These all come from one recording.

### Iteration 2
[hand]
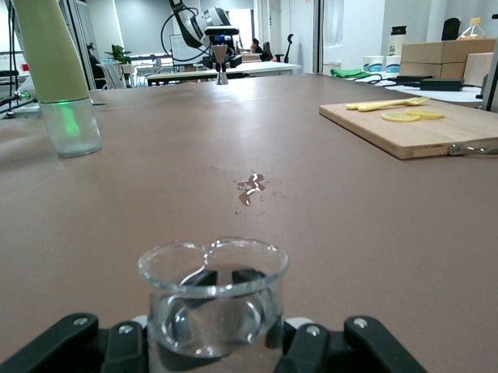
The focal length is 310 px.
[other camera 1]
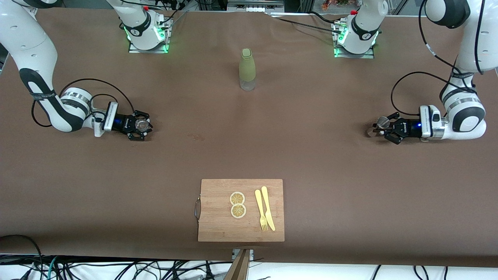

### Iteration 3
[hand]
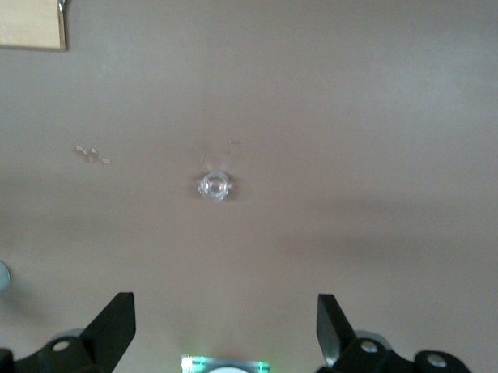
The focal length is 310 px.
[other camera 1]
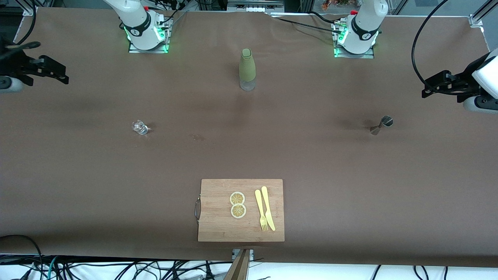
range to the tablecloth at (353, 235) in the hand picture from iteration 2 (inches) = 9
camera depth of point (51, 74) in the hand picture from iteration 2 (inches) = 17
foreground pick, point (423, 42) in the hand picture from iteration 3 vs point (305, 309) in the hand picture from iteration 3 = point (423, 42) in the hand picture from iteration 3
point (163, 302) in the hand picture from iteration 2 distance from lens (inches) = 4
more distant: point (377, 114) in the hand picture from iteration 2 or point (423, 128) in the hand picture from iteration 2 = point (377, 114) in the hand picture from iteration 2
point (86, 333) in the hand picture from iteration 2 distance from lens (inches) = 4
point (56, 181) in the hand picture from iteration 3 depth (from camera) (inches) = 24
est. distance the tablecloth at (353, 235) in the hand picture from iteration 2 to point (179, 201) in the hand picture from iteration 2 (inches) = 7
